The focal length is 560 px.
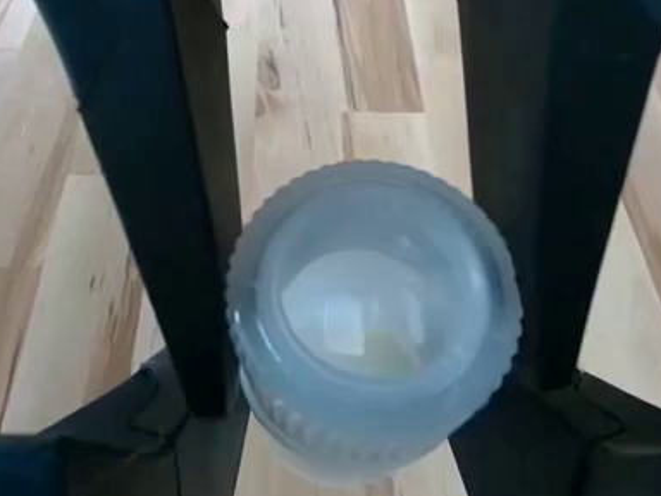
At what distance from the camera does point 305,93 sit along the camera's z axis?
29.2cm

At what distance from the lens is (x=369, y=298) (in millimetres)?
74

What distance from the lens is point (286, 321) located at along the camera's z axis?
0.235 ft

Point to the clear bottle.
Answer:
(372, 321)

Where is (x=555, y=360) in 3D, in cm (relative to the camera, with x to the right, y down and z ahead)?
(2.8, 1.4, 7.1)

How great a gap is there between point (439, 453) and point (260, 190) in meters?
0.135

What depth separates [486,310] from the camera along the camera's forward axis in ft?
0.234

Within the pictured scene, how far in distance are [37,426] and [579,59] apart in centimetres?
21.3

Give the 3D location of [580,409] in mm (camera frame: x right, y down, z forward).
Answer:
(29, 19, 68)

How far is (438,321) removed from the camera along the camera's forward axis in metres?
0.073

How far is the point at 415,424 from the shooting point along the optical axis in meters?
0.069

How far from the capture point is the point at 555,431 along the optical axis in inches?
2.63

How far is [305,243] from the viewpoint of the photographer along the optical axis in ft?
0.243

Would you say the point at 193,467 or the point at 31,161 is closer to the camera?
the point at 193,467

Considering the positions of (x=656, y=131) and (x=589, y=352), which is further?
(x=656, y=131)

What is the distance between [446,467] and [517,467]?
0.139 m

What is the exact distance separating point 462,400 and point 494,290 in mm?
14

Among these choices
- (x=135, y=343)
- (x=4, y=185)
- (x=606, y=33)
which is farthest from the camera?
(x=4, y=185)
